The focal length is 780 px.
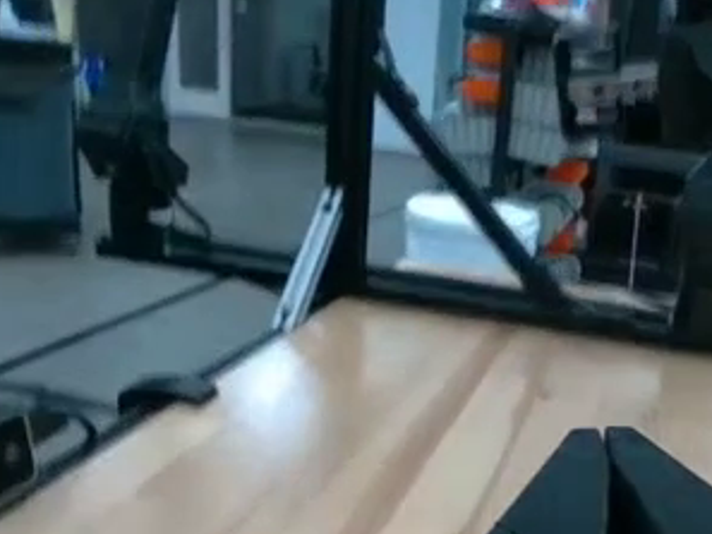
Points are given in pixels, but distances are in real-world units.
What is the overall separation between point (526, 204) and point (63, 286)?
6.429ft

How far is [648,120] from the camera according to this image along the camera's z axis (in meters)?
0.383

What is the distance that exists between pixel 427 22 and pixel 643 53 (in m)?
3.995

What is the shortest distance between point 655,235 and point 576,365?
10.008 ft

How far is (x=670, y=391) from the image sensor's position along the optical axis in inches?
23.12

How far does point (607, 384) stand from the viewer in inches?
23.67

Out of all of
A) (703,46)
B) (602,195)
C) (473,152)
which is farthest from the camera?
(602,195)

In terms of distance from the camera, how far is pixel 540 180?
2.903 metres

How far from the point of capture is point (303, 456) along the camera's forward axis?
0.488 m

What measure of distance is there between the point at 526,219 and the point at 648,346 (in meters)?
1.687

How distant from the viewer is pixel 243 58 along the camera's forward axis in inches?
203.67

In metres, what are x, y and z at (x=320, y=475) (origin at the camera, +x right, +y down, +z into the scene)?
(-0.020, 0.124, 0.466)

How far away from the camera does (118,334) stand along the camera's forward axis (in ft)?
9.816

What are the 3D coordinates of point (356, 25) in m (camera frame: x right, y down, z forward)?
(0.005, -0.215, 0.725)

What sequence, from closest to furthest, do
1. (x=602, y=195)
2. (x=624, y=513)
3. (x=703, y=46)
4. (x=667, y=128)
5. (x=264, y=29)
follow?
(x=624, y=513)
(x=703, y=46)
(x=667, y=128)
(x=602, y=195)
(x=264, y=29)

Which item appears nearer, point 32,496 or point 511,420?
point 32,496

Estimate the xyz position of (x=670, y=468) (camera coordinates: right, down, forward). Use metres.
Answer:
(0.036, 0.023, 0.083)

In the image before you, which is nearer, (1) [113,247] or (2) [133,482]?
(2) [133,482]

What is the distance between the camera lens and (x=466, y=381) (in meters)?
0.602

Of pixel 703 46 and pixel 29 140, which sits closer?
pixel 703 46

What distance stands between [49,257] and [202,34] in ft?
6.385

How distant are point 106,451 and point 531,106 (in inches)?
92.25

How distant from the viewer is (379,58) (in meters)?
0.730
